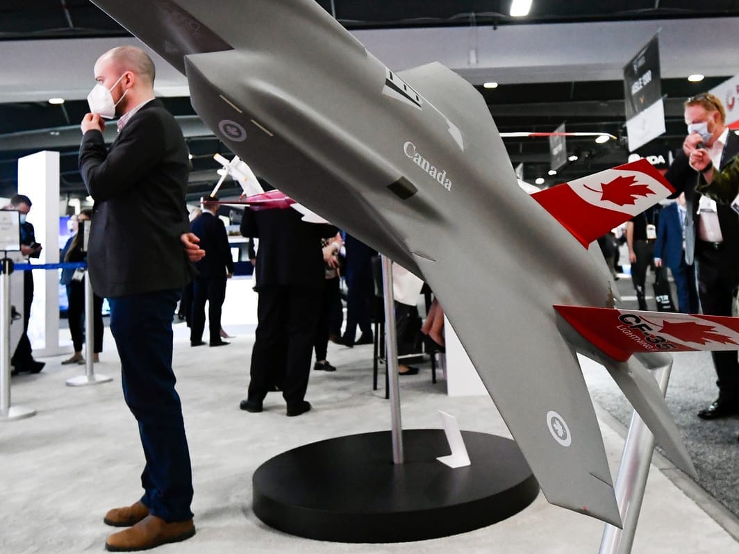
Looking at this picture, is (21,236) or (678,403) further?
(21,236)

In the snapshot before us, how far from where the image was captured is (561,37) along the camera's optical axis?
10571 millimetres

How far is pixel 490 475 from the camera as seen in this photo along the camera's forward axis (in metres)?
2.61

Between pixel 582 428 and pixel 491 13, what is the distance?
1035cm

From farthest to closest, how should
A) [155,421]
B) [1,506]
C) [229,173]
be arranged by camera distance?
[229,173] > [1,506] > [155,421]

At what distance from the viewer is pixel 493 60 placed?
1037 centimetres

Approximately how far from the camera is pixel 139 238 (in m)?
2.32

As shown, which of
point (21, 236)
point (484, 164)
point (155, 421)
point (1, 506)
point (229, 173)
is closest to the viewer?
point (484, 164)

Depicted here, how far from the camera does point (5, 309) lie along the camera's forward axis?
15.0 feet

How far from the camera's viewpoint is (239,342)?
8382 millimetres

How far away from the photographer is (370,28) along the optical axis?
10516mm

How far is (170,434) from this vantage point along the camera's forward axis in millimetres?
2384

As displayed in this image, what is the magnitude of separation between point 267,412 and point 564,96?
43.3 feet

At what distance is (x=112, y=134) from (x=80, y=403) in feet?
37.0

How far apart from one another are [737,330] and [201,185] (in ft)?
94.6

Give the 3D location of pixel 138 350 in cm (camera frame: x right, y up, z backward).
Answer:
(-72, -22, -233)

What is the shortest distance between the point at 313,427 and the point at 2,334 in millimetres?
2057

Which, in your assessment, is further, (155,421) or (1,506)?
(1,506)

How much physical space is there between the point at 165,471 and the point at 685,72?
10711 millimetres

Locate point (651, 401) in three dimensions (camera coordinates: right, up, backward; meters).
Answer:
(0.50, -0.22, -1.19)

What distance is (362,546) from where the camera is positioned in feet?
7.46

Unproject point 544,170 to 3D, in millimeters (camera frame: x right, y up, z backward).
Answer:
(6621, 4027, -25113)

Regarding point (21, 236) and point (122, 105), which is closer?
point (122, 105)
